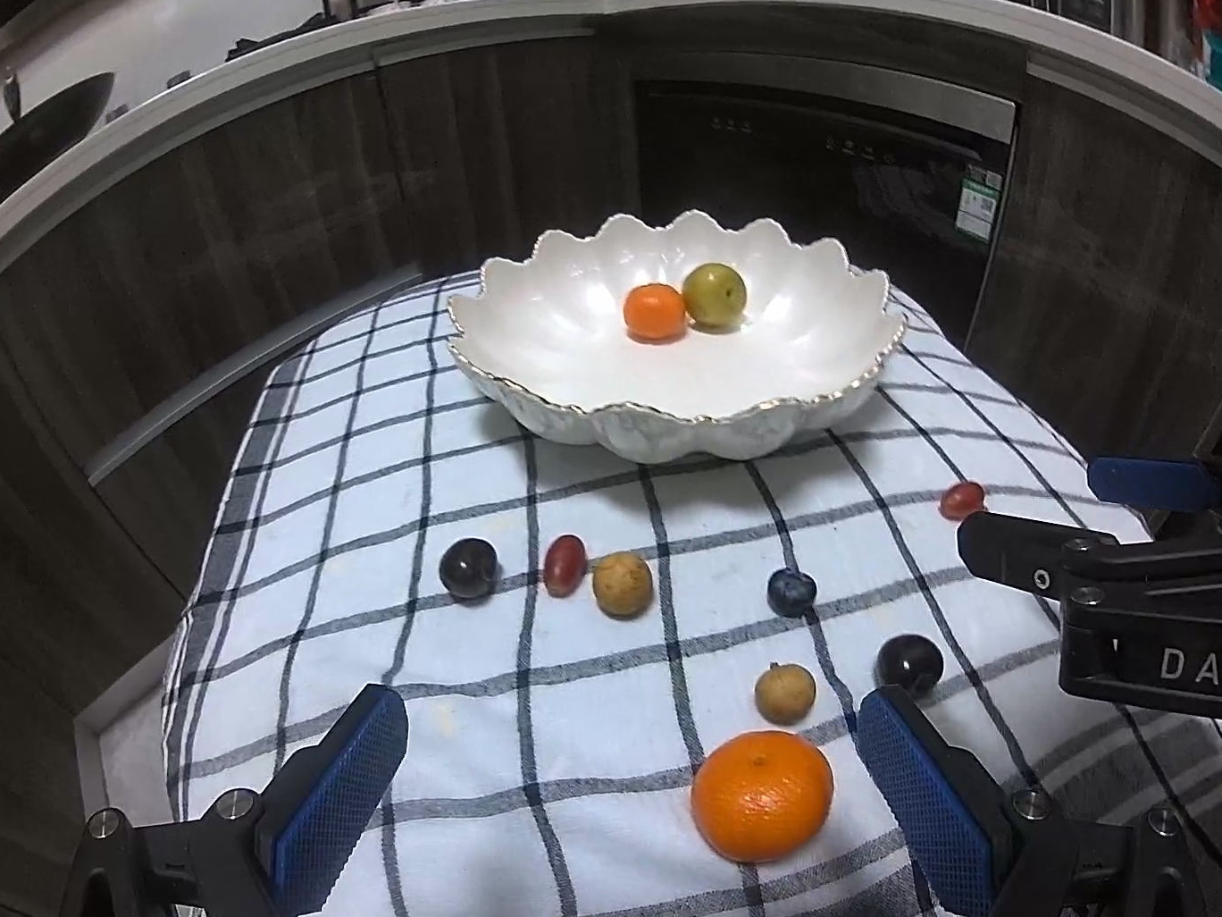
| distant one of the cloth, the larger longan at pixel <623, 584> | the larger longan |
| width of the larger longan at pixel <623, 584> | 2.5 cm |
| more distant: the green fruit or the tan longan at pixel <784, 692> | the green fruit |
| farther from lens, the big orange or the white scalloped bowl | the white scalloped bowl |
